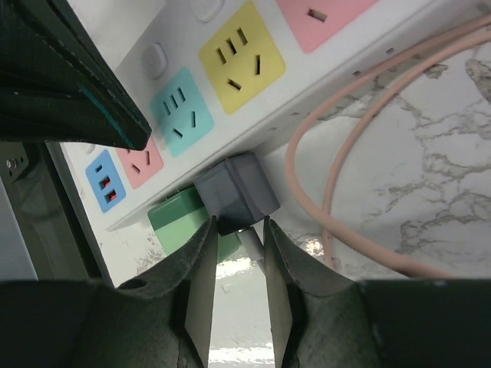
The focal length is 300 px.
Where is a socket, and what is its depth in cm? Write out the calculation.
Pixel: (241, 59)
Endpoints: (223, 26), (258, 93)
Size in the image = sqrt((258 - 223)^2 + (93 - 26)^2) = 76 px
Physical size ≈ 3.2 cm
Distance = focal length * physical size / size in the image = 300 * 3.2 / 76 = 12.6 cm
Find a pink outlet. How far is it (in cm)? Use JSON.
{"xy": [314, 21], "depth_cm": 10.4}
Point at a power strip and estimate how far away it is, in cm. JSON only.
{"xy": [222, 74], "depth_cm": 12.9}
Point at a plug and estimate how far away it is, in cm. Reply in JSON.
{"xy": [178, 218], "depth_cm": 16.5}
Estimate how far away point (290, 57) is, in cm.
11.1
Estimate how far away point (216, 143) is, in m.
0.138
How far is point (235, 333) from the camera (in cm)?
19.8
